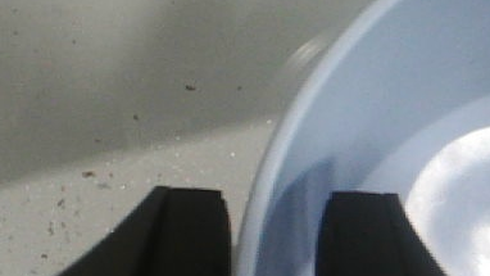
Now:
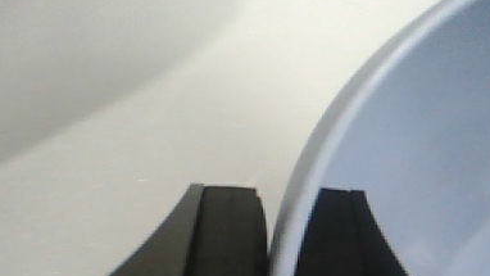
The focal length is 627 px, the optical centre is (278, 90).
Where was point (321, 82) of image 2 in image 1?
out of view
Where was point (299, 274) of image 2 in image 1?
on the gripper
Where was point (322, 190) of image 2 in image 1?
on the gripper
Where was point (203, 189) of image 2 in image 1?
on the gripper
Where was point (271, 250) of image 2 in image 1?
on the gripper
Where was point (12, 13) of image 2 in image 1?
out of view
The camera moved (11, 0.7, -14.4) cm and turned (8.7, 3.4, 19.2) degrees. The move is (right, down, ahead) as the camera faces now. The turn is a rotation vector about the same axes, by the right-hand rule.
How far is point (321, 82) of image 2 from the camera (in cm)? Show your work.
Same point in image 1: out of view, so can't triangulate
Estimated depth ≈ 31.5 cm
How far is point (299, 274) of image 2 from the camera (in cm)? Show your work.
Same point in image 1: it moves with the camera, so can't triangulate
Estimated depth ≈ 8.9 cm
